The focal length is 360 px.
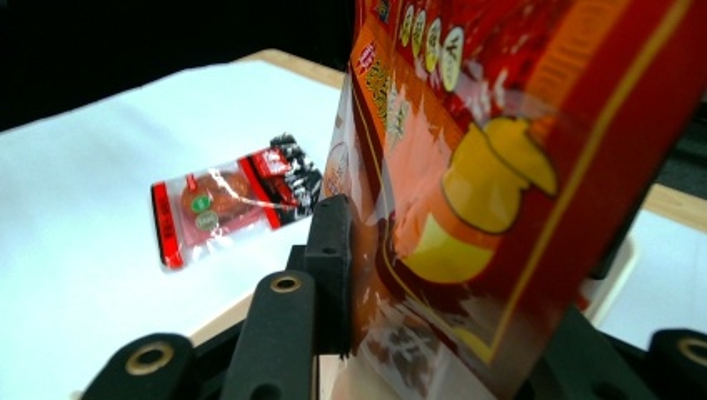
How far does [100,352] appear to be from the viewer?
0.24 metres

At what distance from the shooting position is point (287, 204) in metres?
0.33

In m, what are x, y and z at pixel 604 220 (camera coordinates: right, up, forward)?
(0.025, -0.002, 0.036)

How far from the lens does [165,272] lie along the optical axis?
11.47 inches

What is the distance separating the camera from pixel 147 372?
5.7cm

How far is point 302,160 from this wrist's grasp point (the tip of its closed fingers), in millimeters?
275

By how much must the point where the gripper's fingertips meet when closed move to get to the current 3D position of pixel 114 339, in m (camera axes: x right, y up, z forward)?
(-0.175, -0.091, 0.138)

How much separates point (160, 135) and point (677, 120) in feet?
1.66

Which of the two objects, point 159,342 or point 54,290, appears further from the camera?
point 54,290

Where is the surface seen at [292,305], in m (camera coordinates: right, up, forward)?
(-0.012, -0.021, 0.070)

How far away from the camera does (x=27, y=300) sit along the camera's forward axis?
10.96 inches

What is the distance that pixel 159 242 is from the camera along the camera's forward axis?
0.30m

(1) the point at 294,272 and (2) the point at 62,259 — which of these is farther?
(2) the point at 62,259

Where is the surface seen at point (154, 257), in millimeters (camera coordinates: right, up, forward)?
(-168, -49, 304)

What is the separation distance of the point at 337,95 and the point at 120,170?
283 millimetres

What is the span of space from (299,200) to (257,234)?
4.9 cm

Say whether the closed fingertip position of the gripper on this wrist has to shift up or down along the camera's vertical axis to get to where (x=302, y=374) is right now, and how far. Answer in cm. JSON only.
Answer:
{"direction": "down", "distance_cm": 1.9}

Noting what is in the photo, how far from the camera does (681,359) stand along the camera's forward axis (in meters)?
0.06

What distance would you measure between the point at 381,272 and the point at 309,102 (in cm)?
45.4

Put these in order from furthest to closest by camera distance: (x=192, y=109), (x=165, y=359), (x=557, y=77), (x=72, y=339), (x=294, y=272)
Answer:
(x=192, y=109)
(x=72, y=339)
(x=294, y=272)
(x=165, y=359)
(x=557, y=77)

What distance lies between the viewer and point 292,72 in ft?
1.97

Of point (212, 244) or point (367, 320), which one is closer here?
point (367, 320)

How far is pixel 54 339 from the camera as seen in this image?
0.831ft

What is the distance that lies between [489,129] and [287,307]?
49mm

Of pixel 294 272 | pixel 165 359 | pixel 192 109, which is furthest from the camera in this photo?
pixel 192 109

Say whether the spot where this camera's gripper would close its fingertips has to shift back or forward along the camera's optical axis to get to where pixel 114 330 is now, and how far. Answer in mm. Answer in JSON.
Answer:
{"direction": "forward", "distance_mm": 142}

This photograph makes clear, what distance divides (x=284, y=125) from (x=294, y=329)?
16.34 inches
